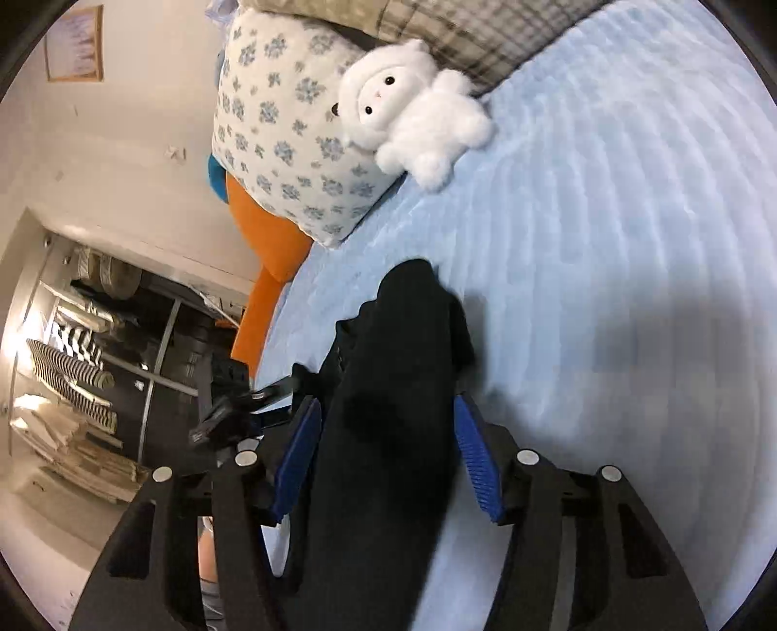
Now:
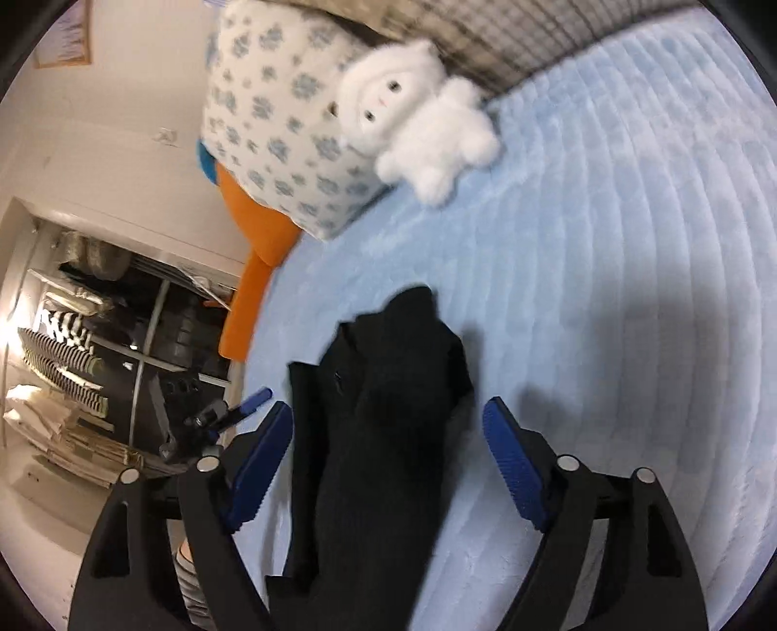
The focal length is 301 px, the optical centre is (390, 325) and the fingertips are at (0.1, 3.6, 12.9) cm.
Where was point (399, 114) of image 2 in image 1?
[396, 105]
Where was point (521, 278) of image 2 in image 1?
[518, 231]
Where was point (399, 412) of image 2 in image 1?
[398, 382]
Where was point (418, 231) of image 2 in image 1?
[418, 213]
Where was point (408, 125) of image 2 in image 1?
[404, 115]
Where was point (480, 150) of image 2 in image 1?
[473, 130]
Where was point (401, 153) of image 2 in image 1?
[399, 142]
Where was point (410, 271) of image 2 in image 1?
[411, 251]
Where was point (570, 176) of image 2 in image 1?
[557, 136]
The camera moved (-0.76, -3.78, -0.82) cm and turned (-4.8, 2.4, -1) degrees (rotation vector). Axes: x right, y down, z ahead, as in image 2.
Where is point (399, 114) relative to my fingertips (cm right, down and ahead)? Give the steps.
In image 1: (396, 105)
Lens distortion: too large to triangulate
Estimated depth ≈ 21.0 cm
Right of the camera ≈ 0.8 cm
Down from the camera ≈ -18.0 cm
Offset = (right, down, depth) - fingertips = (0.8, -18.0, 21.0) - (0.1, 3.6, 12.9) = (0.7, -21.6, 8.1) cm
Between the fingers? no
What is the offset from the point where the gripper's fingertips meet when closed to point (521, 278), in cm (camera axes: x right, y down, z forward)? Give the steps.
In image 1: (518, 231)
Lens distortion: too large to triangulate
Estimated depth ≈ 15.8 cm
Right of the camera ≈ 7.5 cm
Down from the camera ≈ -2.7 cm
Offset = (right, down, depth) - fingertips = (7.5, -2.7, 15.8) - (0.1, 3.6, 12.9) = (7.4, -6.3, 2.9) cm
Between the fingers? no
